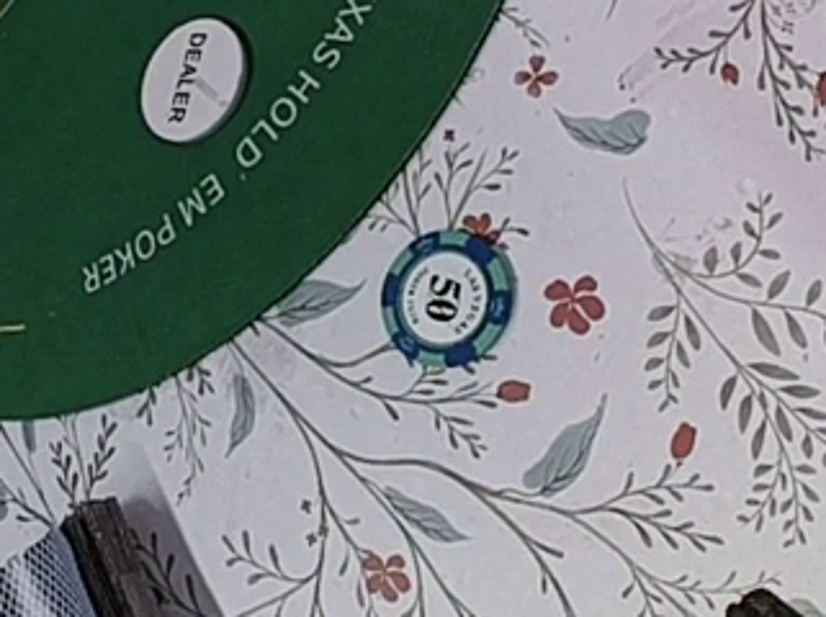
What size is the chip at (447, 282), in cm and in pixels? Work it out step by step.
True size ≈ 3.8 cm
Edge pixels: (447, 232), (447, 366)
Size in the image = 366 - 232 = 134 px
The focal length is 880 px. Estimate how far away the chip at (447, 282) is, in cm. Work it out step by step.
Depth = focal length × true size / size in the image = 880 × 3.8 / 134 = 25.0 cm
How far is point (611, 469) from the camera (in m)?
0.217
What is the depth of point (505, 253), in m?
0.246
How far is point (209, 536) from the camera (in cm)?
27.4
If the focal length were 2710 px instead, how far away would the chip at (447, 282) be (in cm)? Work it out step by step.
Depth = focal length × true size / size in the image = 2710 × 3.8 / 134 = 76.9 cm
